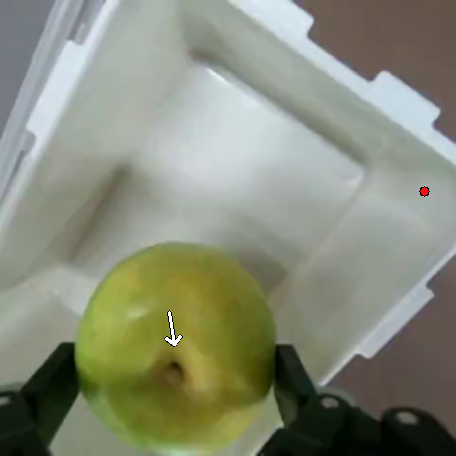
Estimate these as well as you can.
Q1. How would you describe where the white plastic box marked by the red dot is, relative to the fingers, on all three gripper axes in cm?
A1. Right by 10.2 centimetres, up by 6.8 centimetres and forward by 0.7 centimetres.

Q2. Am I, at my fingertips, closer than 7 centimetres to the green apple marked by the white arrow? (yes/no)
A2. Yes.

